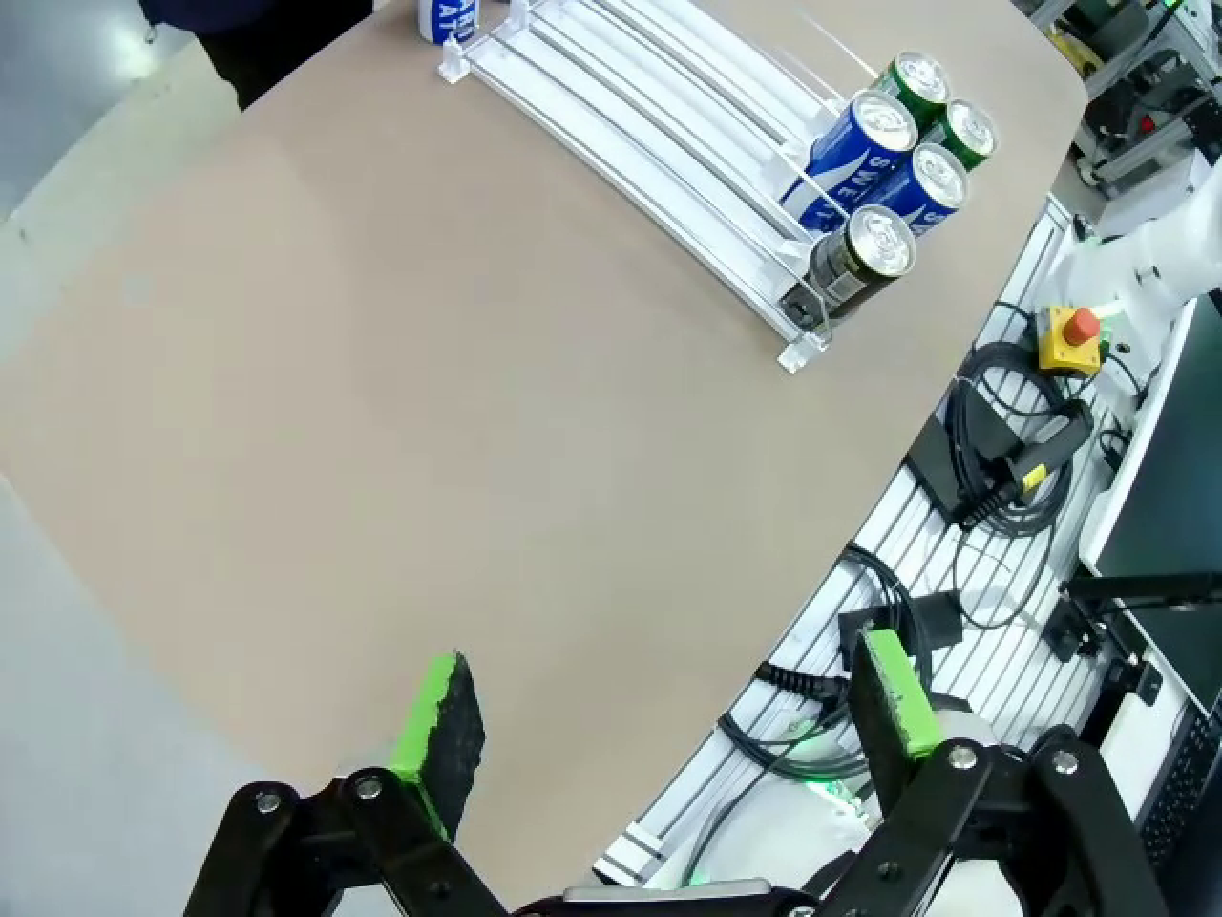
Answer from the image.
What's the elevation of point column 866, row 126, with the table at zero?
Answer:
It's 14.0 centimetres up.
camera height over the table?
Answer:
It's 46.9 centimetres up.
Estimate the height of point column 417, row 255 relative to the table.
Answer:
It's 0.0 centimetres up.
